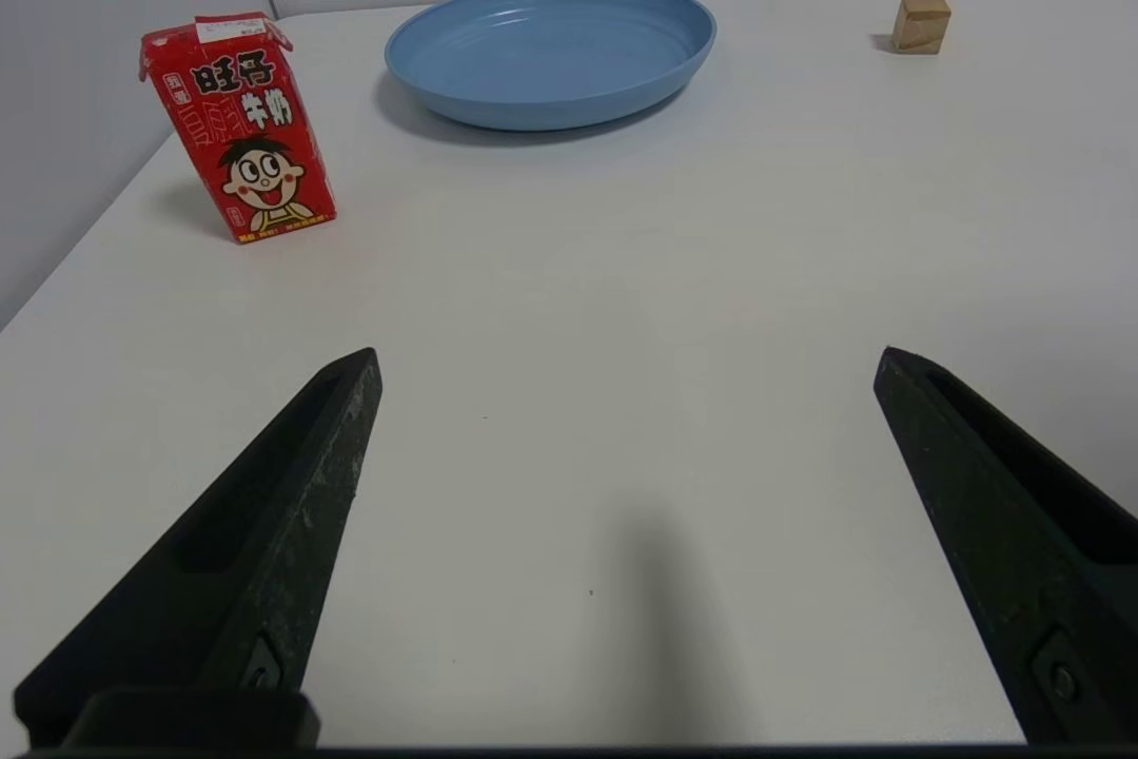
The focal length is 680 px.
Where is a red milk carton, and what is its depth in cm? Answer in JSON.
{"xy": [242, 132], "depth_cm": 28.7}
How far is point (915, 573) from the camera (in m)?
0.184
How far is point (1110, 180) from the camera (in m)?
0.309
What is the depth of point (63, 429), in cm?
24.5
